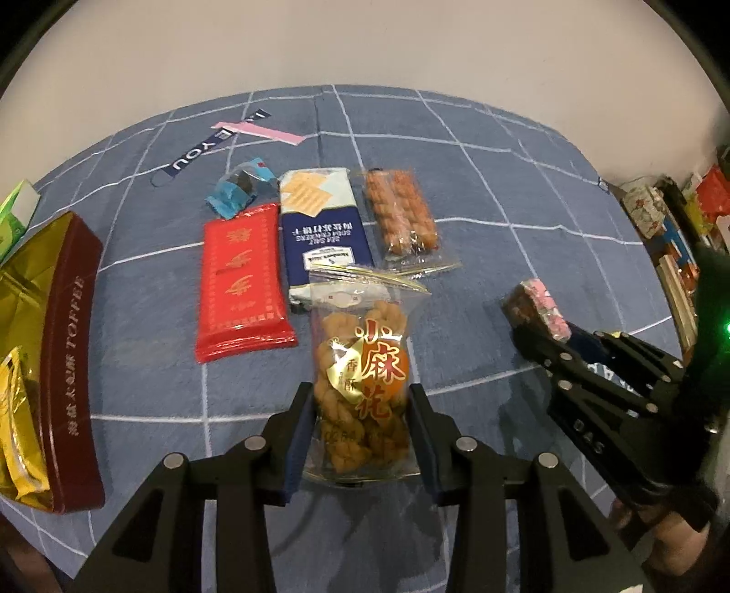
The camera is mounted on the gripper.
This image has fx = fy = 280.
Query: Depth reading at point 174,211?
Result: 19.1 centimeters
Query: Compared with point 542,291, is point 400,111 closer to the camera? True or false?
Result: false
Query: Please identify which of point 448,87 and point 308,157 is nearest the camera.
Result: point 308,157
Query: How much distance separates the camera from point 342,408?
Result: 10.3 centimeters
Query: Give an estimate of the distance between point 400,111 and point 382,92.
Result: 6.6 centimeters
Query: What's the camera depth reading for point 382,92?
Result: 30.7 centimeters
Query: Estimate the true distance between point 542,291 and point 174,211.
Result: 29.3 centimeters
